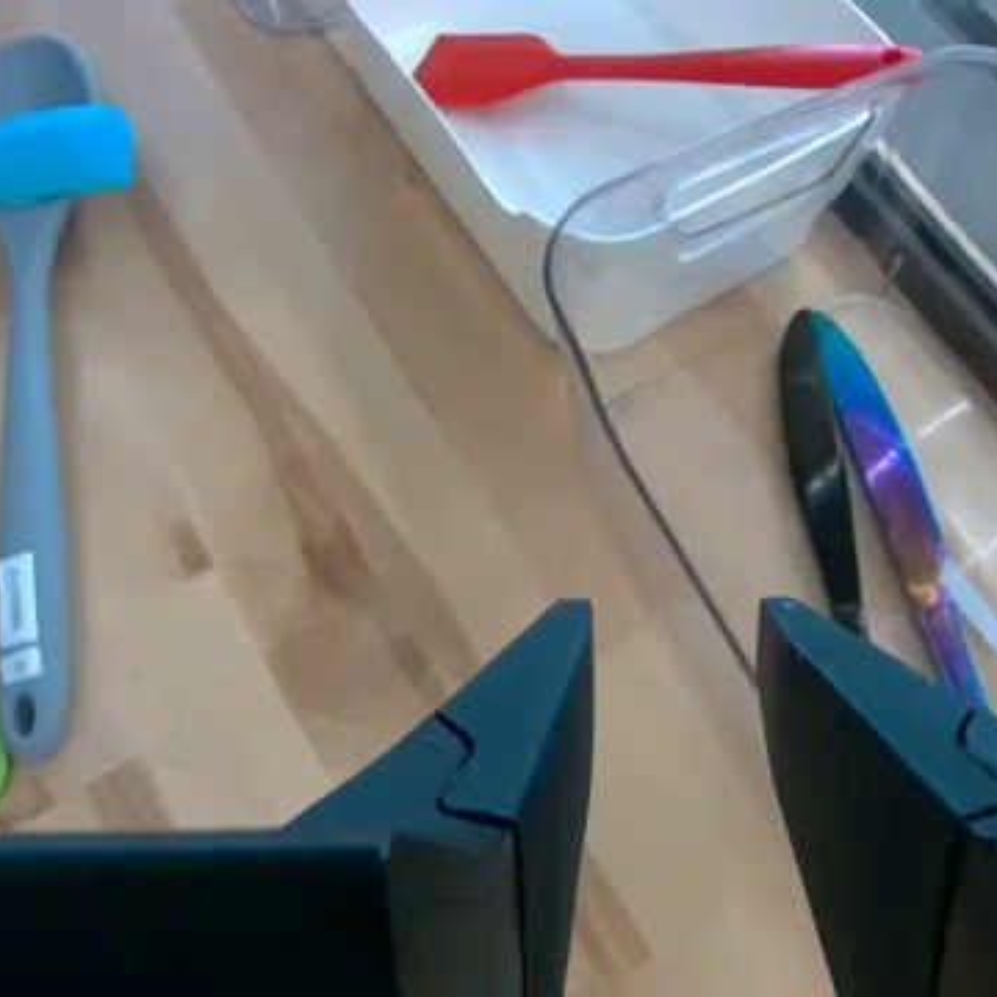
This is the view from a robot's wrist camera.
In the comparison of the iridescent utensil located at (879, 452) and the slim teal-handled utensil located at (48, 153), the gripper's nearest is the iridescent utensil.
The TCP reaches the red spatula located at (480, 67) after a tool-frame translation of 6.1 centimeters left, 8.7 centimeters up and 29.3 centimeters forward.
